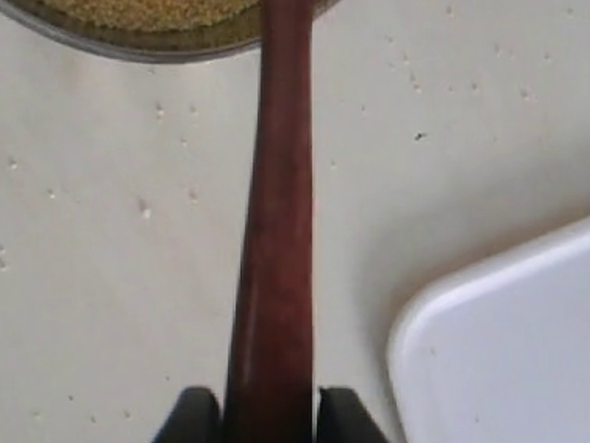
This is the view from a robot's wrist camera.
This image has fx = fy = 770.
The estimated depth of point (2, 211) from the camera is 25.1 cm.
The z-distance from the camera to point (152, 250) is 27.0 cm.
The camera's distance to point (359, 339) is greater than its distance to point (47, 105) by 6.2 cm.
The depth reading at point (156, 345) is 28.1 cm.
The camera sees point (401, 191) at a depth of 29.4 cm.
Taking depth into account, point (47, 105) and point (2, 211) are 3.8 cm apart.
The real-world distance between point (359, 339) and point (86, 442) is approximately 11.2 cm.
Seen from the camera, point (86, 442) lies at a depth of 28.3 cm.
